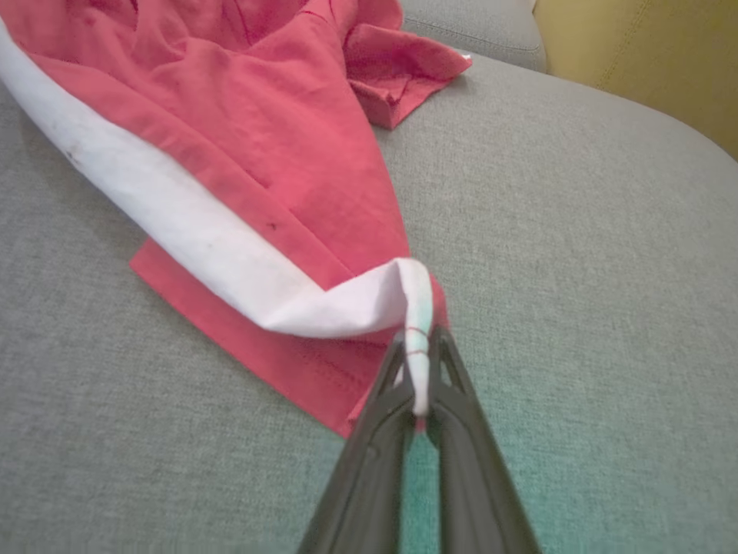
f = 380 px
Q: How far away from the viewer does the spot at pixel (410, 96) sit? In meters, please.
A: 0.236 m.
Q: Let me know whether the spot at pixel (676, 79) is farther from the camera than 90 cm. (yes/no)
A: No.
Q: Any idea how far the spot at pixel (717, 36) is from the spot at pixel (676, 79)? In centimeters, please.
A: Best guess: 5.6 cm.
